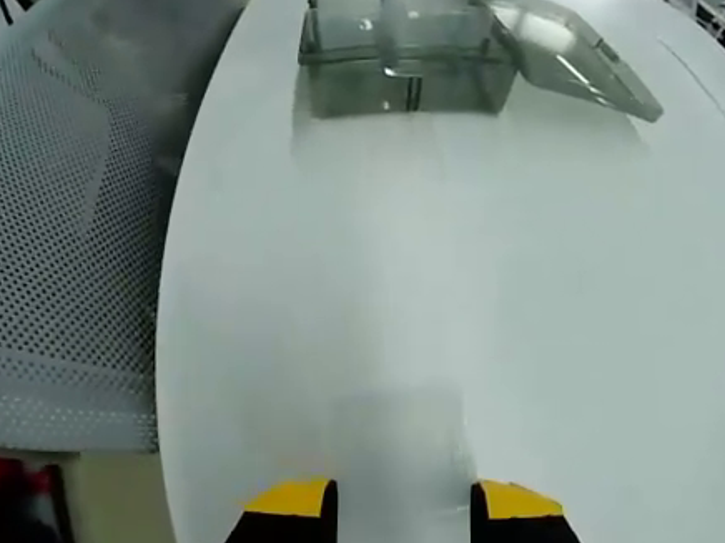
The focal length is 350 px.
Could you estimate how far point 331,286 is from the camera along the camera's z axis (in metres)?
0.15

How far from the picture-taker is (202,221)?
165mm

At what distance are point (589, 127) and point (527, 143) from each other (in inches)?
2.46

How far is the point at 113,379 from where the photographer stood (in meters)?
0.12

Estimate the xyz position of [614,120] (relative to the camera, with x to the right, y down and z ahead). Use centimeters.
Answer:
(17.8, -12.2, 19.5)

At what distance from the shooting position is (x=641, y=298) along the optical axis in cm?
13.6

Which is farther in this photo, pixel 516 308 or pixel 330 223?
pixel 330 223

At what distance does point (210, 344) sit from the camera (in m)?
0.14

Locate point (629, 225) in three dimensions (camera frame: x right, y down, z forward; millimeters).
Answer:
(146, -33, 155)

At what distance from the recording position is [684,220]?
157 mm

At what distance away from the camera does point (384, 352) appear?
0.436 feet

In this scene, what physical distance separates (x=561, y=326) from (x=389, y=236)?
0.09 meters

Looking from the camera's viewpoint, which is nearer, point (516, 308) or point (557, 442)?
point (557, 442)

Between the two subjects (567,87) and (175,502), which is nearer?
(175,502)

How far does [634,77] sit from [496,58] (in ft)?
0.47

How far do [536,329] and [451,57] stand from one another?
137mm

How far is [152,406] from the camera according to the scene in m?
0.13

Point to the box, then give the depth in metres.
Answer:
(404, 37), 0.184 metres

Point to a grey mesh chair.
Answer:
[24, 253]
